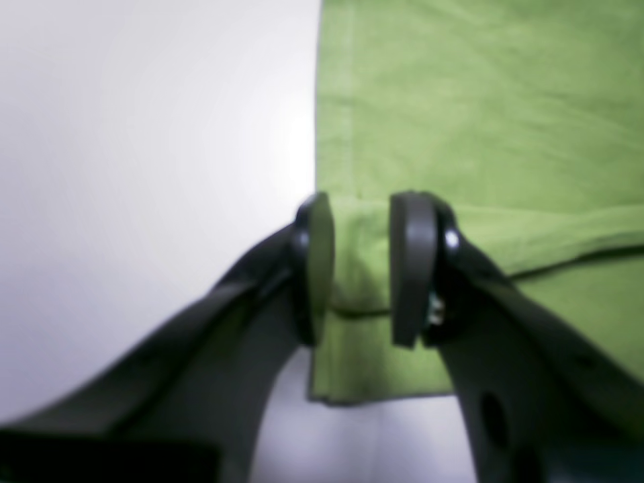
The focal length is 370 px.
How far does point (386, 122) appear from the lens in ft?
0.632

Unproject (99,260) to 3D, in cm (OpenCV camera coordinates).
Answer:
(-10.5, 0.9, 18.7)

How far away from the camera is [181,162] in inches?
7.57

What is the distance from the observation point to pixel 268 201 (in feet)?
0.621

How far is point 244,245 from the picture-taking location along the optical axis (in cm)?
18.7

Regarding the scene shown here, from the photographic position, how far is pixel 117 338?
0.182 metres

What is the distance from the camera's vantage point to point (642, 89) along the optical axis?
0.193 meters

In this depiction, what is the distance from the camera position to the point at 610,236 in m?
0.164

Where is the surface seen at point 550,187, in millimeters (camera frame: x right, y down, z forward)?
(125, -30, 186)

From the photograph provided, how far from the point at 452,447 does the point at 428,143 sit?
0.513 feet

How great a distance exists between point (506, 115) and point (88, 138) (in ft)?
0.711

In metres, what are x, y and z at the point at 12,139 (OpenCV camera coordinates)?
(-0.149, -0.049, 0.195)

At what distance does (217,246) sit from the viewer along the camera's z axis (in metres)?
0.187

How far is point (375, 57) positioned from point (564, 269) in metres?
0.153

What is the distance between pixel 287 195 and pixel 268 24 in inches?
3.73

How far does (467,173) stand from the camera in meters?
0.188

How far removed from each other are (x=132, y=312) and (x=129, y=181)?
6.4 cm

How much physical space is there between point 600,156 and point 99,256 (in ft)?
0.879
